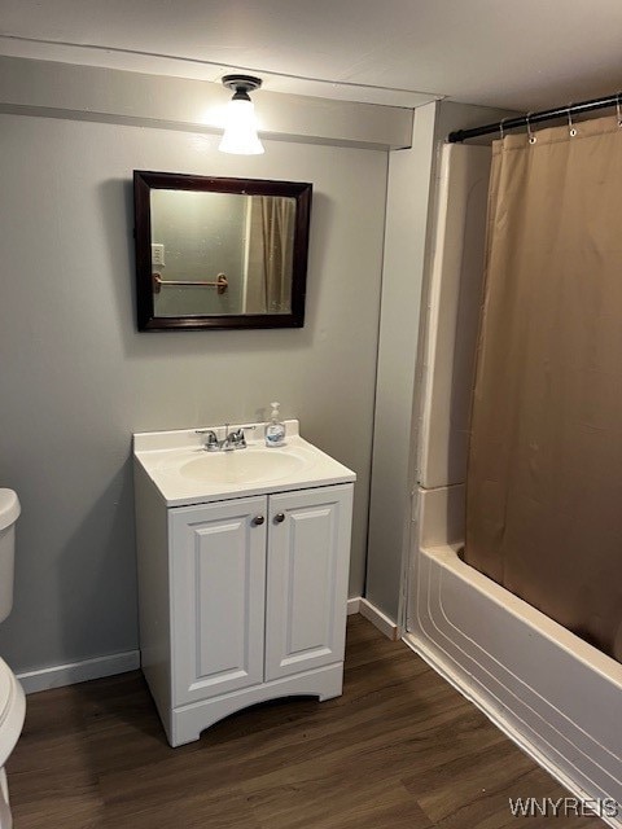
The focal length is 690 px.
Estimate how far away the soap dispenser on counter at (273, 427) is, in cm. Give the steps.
Endpoints: (275, 402), (275, 447)
Actual size ≈ 16.2 cm
Size in pixels = 447 − 402 = 45 px
Depth = focal length × actual size / size in pixels = 690 × 16.2 / 45 = 248.4 cm
